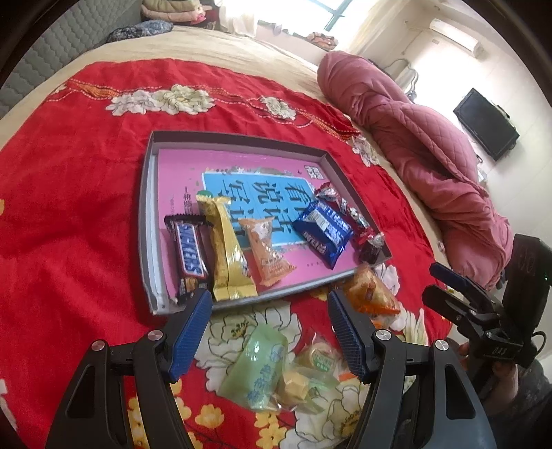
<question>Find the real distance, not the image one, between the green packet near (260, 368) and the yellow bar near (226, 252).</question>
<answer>about 10.3 centimetres</answer>
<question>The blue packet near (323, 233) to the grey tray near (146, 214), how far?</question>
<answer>about 19.2 centimetres</answer>
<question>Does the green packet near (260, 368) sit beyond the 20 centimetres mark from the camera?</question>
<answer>nope</answer>
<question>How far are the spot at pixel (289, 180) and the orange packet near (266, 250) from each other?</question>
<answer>about 15.4 centimetres</answer>
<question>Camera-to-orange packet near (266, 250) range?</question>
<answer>about 19.7 centimetres</answer>
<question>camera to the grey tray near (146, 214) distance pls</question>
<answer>about 17.4 centimetres</answer>
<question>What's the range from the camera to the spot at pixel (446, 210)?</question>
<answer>about 49.4 centimetres</answer>
